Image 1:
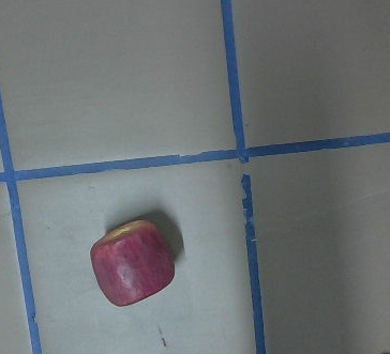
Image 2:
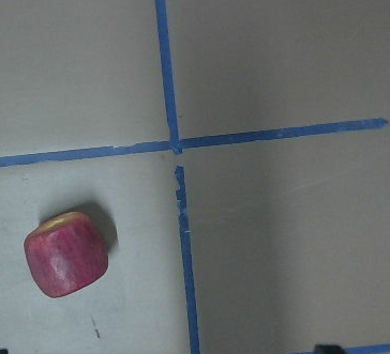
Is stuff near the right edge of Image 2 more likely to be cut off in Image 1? Yes
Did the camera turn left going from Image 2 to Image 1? Yes
